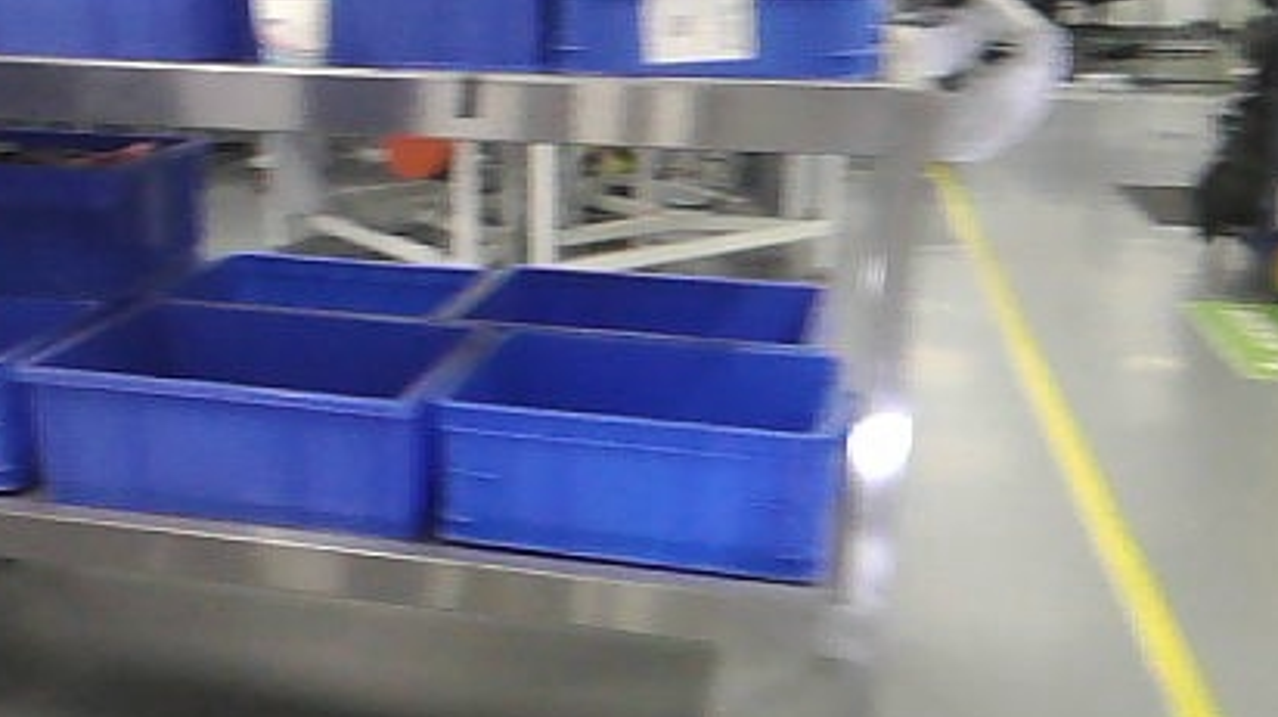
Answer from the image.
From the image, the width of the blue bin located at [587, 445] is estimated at 1.3 feet.
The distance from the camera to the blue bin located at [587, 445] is 5.0 feet.
